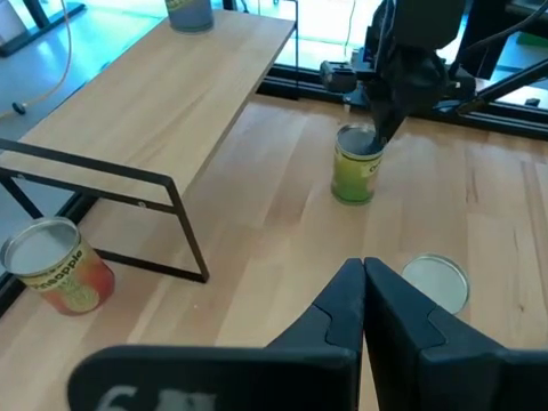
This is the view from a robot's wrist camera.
If the image were flipped left-to-right, on which side of the green can at pixel 359,150 would the orange can at pixel 49,256 be, left or right? Answer: Right
If the orange can at pixel 49,256 were pushed directly toward the centre of the photo, which way would it move in the image, right or left? Answer: Right
